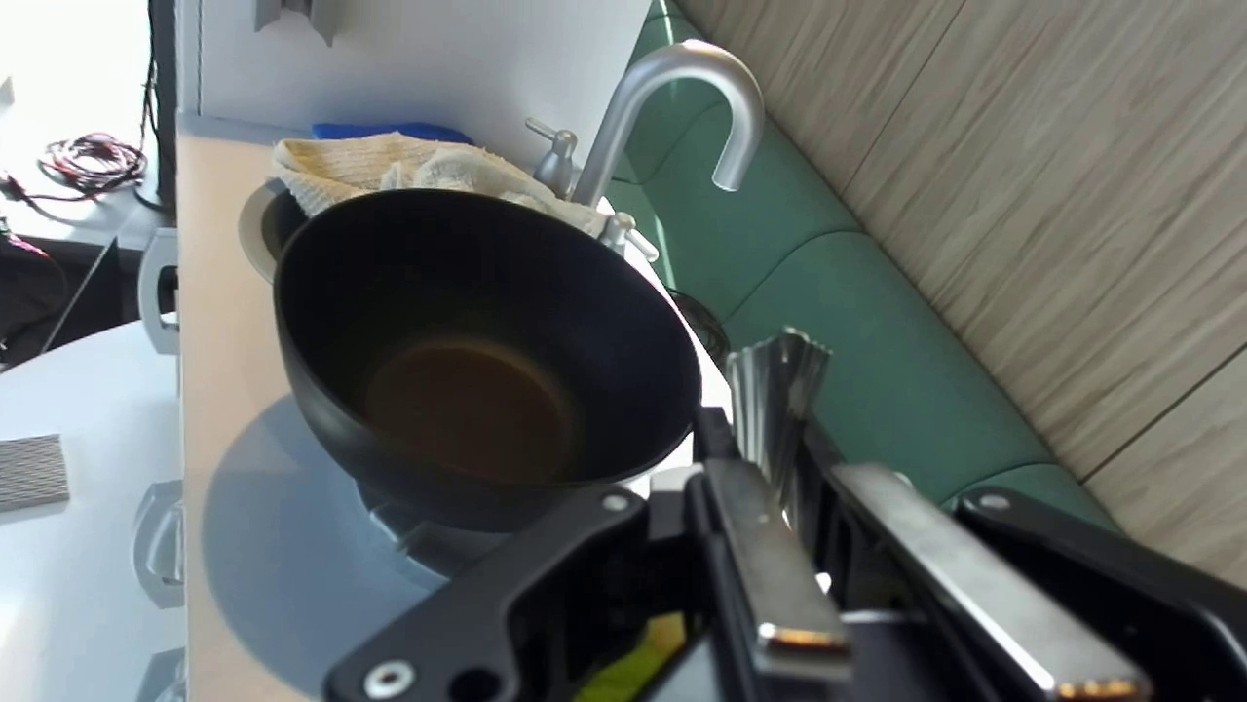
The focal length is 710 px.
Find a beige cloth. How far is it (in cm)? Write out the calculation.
Location: (335, 169)
Opposite edges: (273, 168), (548, 188)
Span in pixels = √((548 - 273)² + (188 - 168)²) = 276 px
Real span ≈ 16.5 cm
Distance from the camera = focal length × real span / span in pixels = 710 × 16.5 / 276 = 42.4 cm
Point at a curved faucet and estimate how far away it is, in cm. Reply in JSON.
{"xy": [690, 59], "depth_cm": 41.7}
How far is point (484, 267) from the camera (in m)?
0.343
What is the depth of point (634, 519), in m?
0.111
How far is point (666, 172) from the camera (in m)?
2.338
